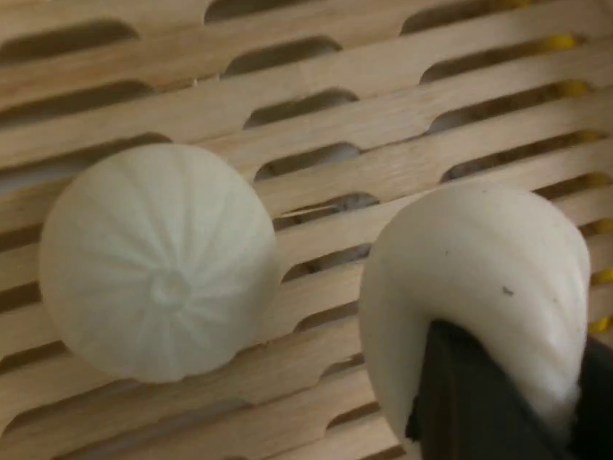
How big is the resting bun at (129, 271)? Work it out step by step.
Physical size ≈ 5.0 cm
Edges: (42, 297), (273, 230)
Apparent size = √((273 - 42)² + (297 - 230)²) = 241 px
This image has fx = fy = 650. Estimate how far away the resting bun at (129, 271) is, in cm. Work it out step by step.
Distance from the camera = focal length · physical size / apparent size = 650 · 5.0 / 241 = 13.5 cm
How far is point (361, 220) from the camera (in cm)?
17.4
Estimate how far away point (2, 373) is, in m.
0.150
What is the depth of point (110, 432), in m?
0.155
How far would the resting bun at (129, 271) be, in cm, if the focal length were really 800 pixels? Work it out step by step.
Distance from the camera = focal length · physical size / apparent size = 800 · 5.0 / 241 = 16.6 cm
